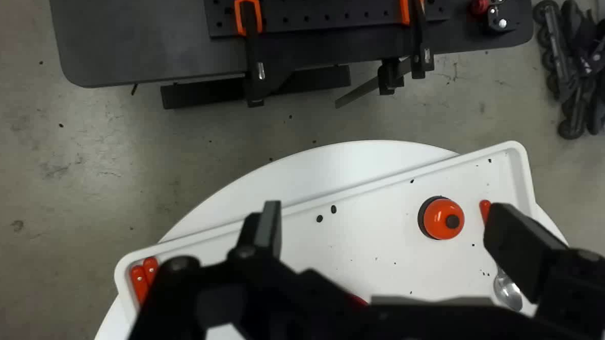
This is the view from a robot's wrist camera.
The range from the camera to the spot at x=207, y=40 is 43.1 cm.
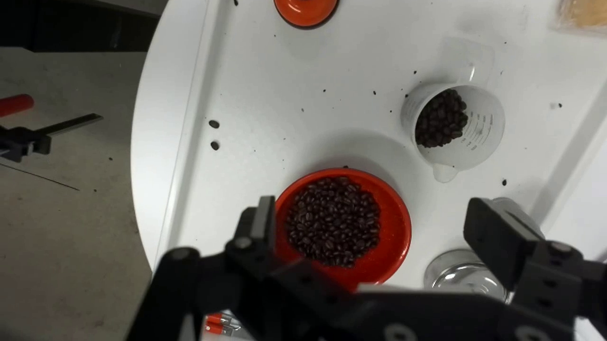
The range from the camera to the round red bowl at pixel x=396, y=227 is 42.1 cm.
